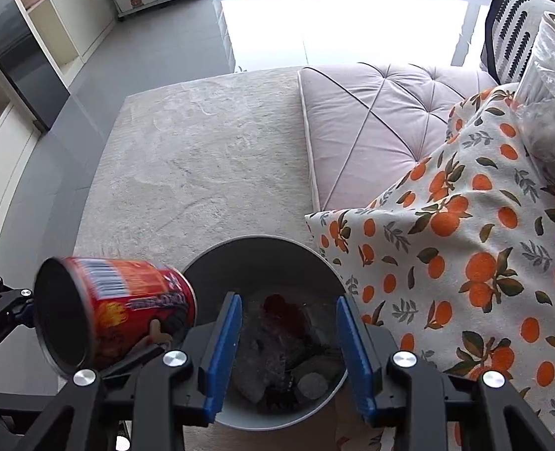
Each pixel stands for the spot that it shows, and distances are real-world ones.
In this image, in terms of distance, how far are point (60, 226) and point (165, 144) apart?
0.432 meters

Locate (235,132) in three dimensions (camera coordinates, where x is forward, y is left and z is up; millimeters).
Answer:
(837, 119, 265)

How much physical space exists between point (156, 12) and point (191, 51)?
32.63 inches

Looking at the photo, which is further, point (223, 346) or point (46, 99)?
point (46, 99)

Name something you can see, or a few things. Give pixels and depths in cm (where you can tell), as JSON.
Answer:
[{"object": "pink cushion", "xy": [378, 125], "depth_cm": 65.4}, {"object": "red can", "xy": [115, 314]}, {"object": "gray bin", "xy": [265, 338], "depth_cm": 53.0}, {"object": "pale rug", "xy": [194, 164], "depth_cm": 79.9}, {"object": "orange-print tablecloth", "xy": [508, 284], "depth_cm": 18.3}]

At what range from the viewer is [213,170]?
0.782 meters

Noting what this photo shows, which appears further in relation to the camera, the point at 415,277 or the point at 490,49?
the point at 490,49

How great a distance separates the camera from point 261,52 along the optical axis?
109.7 centimetres

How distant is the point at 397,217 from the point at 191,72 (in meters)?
1.099

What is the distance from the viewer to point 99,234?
2.412 ft

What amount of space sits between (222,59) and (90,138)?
1.983 feet

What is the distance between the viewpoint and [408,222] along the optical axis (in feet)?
0.880

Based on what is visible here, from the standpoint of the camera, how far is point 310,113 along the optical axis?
699 mm

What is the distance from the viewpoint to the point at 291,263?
1.343 ft

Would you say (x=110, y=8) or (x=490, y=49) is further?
(x=110, y=8)

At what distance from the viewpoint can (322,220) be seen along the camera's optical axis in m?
0.434

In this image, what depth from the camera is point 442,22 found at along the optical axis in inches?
47.74

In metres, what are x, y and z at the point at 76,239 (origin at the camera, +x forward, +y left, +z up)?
(0.759, 0.591, -0.040)
